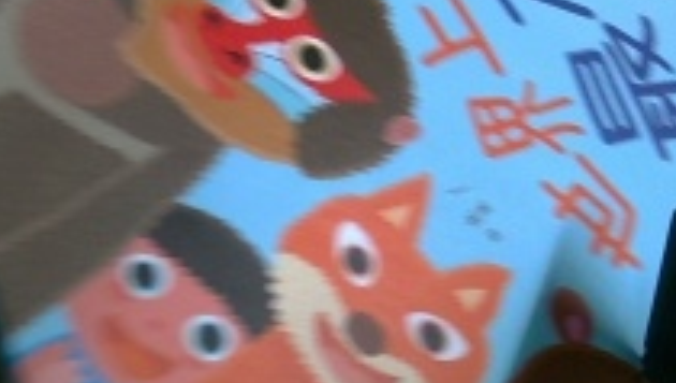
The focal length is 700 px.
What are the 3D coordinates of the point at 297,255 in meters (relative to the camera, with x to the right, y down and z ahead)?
(-0.005, 0.007, 0.078)

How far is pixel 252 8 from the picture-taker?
0.295 ft

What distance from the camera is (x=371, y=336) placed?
8.2 centimetres

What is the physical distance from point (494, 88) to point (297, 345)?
0.058 meters

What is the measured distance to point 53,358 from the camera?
0.202 feet

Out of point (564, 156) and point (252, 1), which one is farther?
point (564, 156)

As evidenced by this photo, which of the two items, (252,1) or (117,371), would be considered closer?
(117,371)

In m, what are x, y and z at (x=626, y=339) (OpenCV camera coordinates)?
(0.037, 0.019, 0.097)

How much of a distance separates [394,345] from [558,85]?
6.0 centimetres

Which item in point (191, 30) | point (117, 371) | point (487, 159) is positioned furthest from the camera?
point (487, 159)

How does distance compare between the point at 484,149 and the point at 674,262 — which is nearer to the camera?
the point at 674,262

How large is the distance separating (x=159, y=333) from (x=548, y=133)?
0.074 m

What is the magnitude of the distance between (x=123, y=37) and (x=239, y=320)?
0.036 m

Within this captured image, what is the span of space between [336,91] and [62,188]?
0.133 feet

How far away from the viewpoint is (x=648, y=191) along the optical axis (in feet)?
0.393

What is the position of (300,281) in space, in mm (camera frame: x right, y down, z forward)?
(-4, 10, 76)

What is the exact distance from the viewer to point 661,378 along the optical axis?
0.293 feet

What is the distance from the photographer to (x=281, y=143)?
0.083 metres

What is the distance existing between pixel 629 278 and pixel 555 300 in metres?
0.016

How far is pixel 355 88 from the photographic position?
10.0 cm

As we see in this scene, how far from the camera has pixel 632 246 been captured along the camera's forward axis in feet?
0.368

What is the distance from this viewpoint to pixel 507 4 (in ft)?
0.411

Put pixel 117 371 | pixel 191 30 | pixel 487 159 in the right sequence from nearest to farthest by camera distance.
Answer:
pixel 117 371 → pixel 191 30 → pixel 487 159
